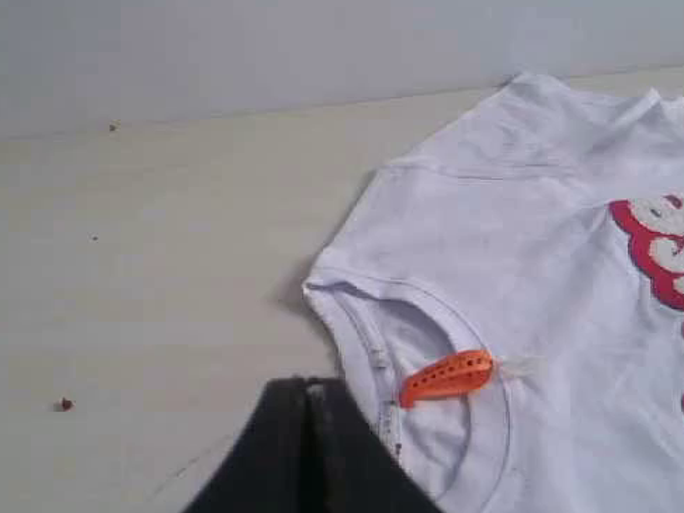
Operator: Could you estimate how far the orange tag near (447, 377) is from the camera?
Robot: 350 millimetres
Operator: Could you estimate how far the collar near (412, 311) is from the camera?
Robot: 411 millimetres
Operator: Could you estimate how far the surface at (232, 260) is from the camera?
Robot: 477 millimetres
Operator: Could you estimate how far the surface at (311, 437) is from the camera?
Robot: 96 millimetres
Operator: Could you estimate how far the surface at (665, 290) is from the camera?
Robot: 407 millimetres
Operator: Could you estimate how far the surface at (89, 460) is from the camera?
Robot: 343 millimetres
